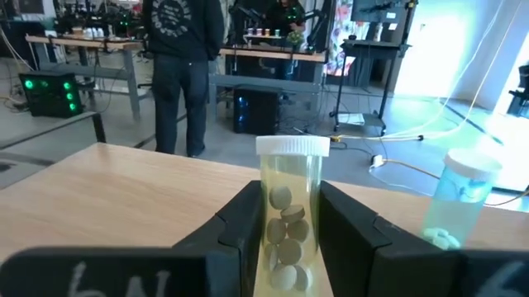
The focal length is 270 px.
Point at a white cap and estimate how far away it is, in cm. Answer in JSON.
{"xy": [282, 145], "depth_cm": 9.8}
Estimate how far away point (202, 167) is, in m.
0.250
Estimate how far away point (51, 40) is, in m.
3.155
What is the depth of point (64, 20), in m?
3.388
